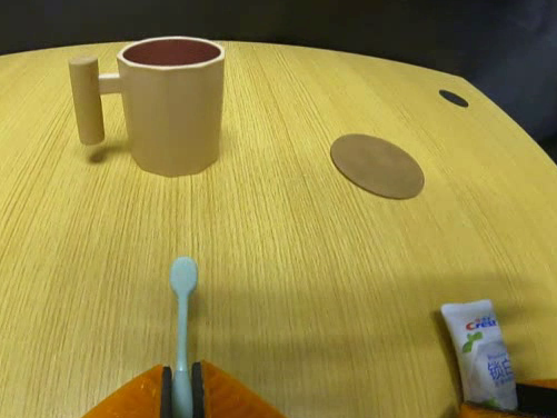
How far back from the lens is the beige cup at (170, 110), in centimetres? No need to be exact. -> Its depth is about 22 cm.
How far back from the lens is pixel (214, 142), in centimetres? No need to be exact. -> Its depth is about 26 cm.
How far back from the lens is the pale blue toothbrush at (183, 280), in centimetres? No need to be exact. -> Its depth is about 17 cm.
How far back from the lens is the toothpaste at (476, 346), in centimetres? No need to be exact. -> Its depth is about 18 cm.
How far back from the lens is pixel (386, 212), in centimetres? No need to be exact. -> Its depth is about 27 cm.
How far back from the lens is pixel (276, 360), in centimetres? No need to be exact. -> Its depth is about 17 cm.
